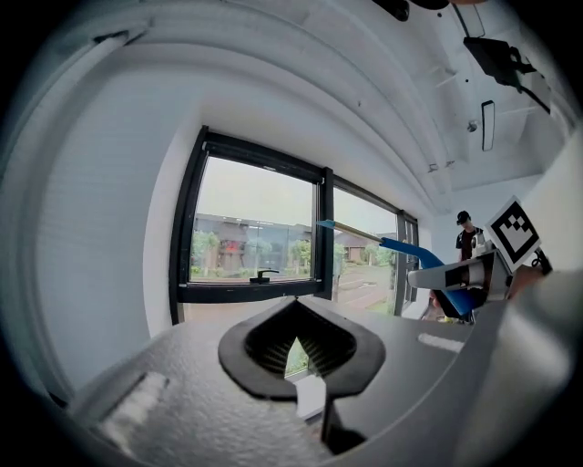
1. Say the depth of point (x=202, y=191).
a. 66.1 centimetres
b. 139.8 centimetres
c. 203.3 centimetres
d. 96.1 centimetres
a.
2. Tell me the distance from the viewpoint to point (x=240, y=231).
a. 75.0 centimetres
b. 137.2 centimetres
a.
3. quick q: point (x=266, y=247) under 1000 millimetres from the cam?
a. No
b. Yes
b.
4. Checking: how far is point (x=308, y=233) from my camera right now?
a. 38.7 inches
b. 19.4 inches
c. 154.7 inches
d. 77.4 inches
a.
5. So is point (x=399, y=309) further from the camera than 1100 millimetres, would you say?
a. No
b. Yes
b.
